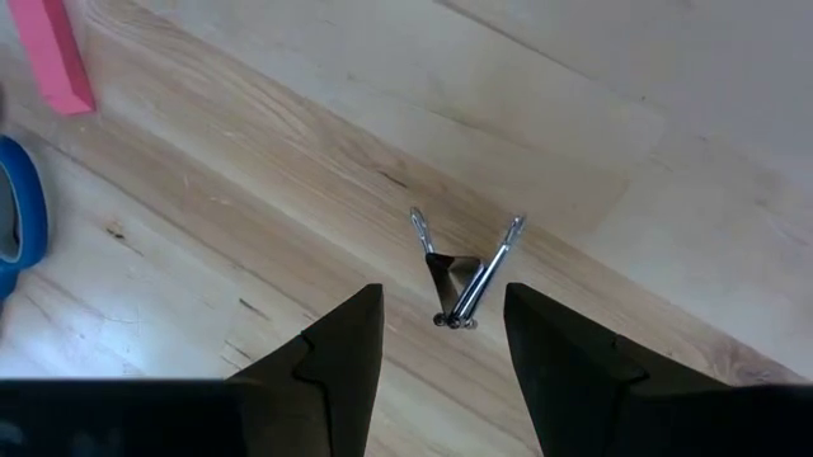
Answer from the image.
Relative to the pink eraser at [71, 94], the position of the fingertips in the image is lower.
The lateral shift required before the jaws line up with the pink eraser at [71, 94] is 5.8 in to the left.
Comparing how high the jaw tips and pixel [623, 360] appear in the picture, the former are higher.
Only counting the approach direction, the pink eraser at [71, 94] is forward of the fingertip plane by 3.0 in.
